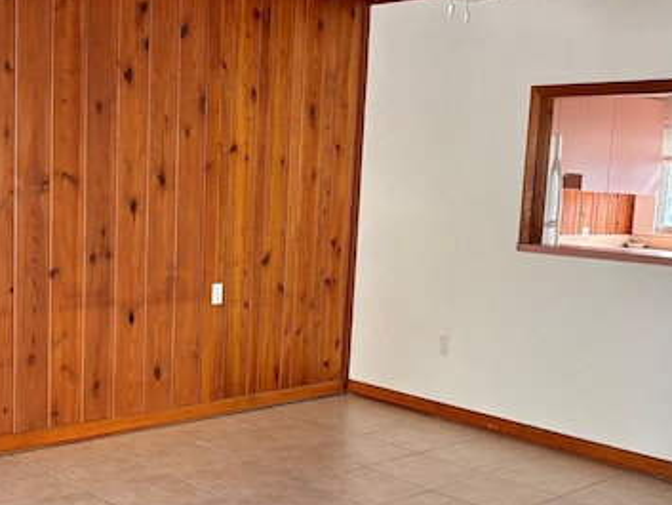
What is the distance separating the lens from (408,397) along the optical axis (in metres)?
5.17

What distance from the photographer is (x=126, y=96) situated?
4.27m

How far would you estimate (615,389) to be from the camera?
4294mm

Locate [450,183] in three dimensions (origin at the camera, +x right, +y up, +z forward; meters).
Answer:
(0.63, 0.37, 4.98)

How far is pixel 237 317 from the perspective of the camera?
16.1ft

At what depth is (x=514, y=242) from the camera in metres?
4.69

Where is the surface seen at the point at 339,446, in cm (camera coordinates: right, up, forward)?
(2, -96, 435)

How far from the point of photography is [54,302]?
409 cm

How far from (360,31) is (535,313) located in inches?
78.5

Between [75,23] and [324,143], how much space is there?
1.68m

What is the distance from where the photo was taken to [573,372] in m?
4.44

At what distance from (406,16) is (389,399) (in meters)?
2.22

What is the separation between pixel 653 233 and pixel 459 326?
12.9 ft

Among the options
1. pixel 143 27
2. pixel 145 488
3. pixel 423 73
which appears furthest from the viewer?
pixel 423 73

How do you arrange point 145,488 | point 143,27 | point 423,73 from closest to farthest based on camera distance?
point 145,488 → point 143,27 → point 423,73

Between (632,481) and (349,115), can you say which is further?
(349,115)

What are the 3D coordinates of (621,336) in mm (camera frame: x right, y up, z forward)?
(1364, -403, 4273)

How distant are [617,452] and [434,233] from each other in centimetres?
155

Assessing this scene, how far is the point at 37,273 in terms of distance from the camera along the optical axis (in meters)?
4.03

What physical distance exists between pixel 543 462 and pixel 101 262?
2.34 meters

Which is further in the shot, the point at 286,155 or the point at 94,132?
the point at 286,155

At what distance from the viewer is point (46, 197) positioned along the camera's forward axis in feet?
13.2

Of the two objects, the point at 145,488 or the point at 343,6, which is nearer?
the point at 145,488
